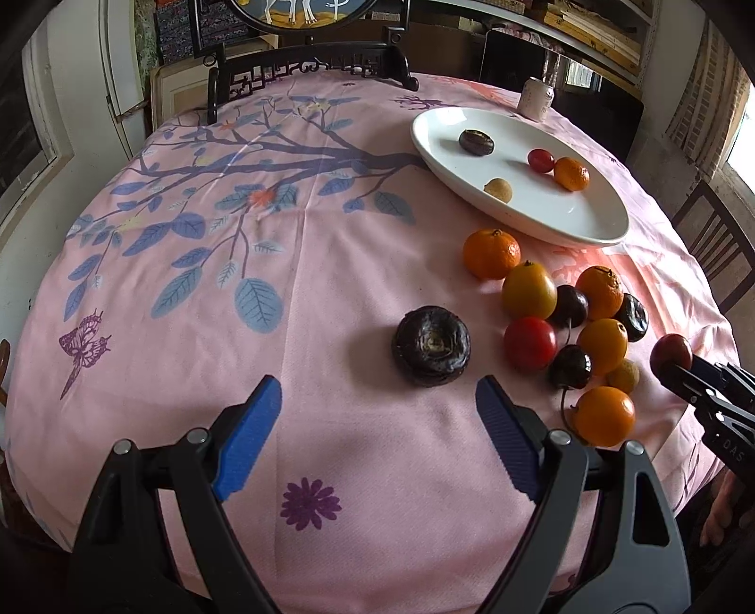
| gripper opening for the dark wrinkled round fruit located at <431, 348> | 3.8 cm |
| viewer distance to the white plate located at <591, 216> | 24.3 cm |
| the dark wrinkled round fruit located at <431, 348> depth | 13.6 cm |
